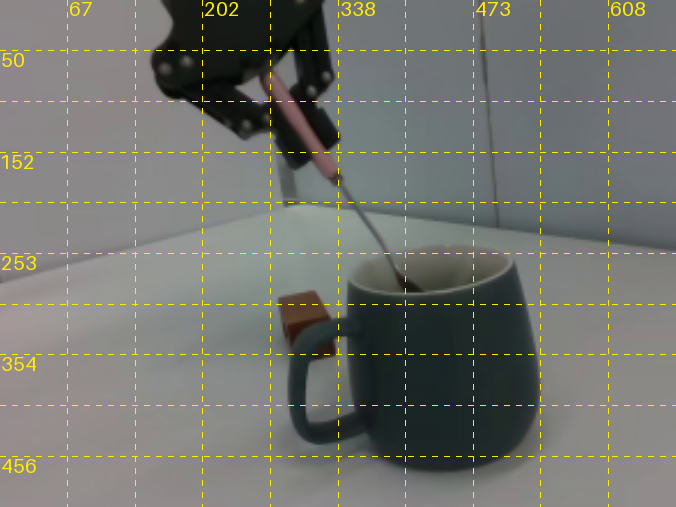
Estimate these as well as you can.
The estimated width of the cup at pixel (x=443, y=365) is 11.4cm.
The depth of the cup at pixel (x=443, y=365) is 27.5cm.
